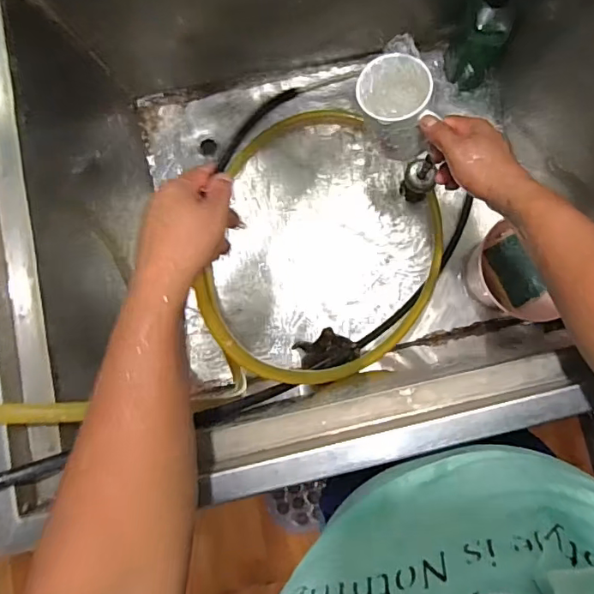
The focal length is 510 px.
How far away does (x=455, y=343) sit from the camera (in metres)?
0.823

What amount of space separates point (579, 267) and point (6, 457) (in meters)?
0.487

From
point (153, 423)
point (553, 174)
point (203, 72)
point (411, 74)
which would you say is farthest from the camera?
point (203, 72)

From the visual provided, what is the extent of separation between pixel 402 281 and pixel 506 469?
46.8cm

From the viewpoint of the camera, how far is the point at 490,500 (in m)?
0.360

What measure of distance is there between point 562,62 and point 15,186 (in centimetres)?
79.8

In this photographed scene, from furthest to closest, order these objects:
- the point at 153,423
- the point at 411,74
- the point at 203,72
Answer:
1. the point at 203,72
2. the point at 411,74
3. the point at 153,423

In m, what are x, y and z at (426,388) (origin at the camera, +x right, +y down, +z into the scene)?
(0.122, 0.080, 0.470)

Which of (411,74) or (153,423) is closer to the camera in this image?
(153,423)

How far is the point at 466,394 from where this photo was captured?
1.520 feet

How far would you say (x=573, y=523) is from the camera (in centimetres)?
33.5

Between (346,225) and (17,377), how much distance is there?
0.515 metres

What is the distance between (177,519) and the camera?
0.369m

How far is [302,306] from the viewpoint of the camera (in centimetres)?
84.7

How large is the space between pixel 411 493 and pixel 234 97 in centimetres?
69.9

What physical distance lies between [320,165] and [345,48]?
0.218 meters

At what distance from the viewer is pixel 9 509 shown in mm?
467

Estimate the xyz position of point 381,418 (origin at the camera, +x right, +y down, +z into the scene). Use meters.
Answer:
(0.079, 0.104, 0.464)

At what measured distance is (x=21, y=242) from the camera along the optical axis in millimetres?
502

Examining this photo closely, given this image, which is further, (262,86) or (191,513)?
(262,86)

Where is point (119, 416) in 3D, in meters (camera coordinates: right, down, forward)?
(-0.113, 0.074, 0.360)

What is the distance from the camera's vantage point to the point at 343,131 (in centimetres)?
83.4
